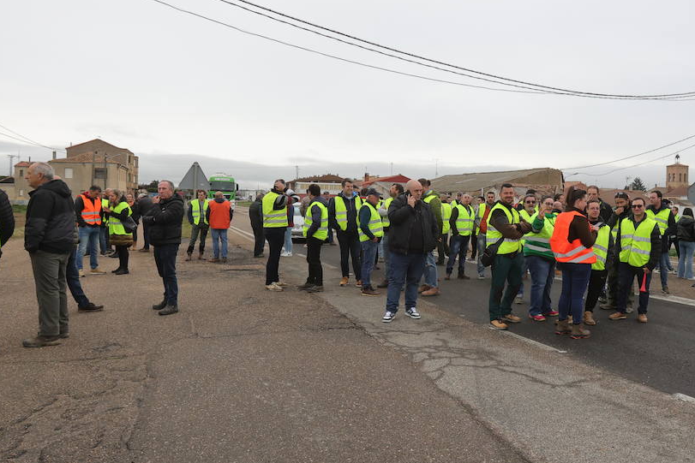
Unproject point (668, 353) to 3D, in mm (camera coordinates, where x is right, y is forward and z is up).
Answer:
(3448, 5803, -1319)

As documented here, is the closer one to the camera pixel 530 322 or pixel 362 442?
pixel 362 442

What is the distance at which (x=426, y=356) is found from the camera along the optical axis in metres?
5.77

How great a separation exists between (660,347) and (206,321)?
17.7 feet

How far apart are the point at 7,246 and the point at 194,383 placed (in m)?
16.5

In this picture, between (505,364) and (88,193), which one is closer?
(505,364)

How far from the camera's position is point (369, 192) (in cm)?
1004

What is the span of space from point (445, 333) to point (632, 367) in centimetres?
219

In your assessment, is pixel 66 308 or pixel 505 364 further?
pixel 66 308

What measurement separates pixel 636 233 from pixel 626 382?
3.26 meters

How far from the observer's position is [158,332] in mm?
6970

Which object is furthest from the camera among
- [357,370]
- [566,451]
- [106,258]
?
[106,258]

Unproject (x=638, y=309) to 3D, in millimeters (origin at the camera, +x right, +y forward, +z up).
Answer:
(4007, 7476, -1087)

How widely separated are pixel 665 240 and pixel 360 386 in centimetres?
790

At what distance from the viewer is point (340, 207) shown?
33.6 feet

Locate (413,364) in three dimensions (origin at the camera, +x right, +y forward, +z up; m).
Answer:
(0.64, 5.49, -1.26)

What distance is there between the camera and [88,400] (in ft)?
15.5

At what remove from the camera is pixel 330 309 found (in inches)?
326

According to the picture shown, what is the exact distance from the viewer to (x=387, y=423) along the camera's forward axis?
13.2ft

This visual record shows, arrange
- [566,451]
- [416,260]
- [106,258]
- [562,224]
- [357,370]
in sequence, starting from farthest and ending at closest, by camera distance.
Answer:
[106,258], [416,260], [562,224], [357,370], [566,451]

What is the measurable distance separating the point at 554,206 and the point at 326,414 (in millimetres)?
5718

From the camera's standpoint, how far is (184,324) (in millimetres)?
7360

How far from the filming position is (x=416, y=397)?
4525mm
